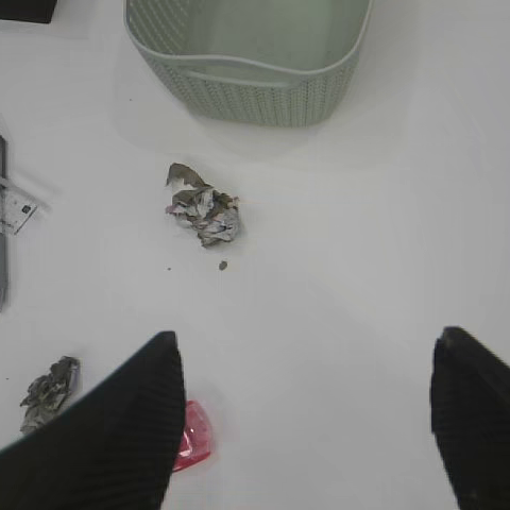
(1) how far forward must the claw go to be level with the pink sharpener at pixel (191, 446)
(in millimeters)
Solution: 138 millimeters along the approach axis.
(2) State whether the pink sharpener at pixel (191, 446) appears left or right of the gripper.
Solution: Left, that's it.
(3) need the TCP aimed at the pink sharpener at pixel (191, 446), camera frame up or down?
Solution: Go down to aim at the pink sharpener at pixel (191, 446).
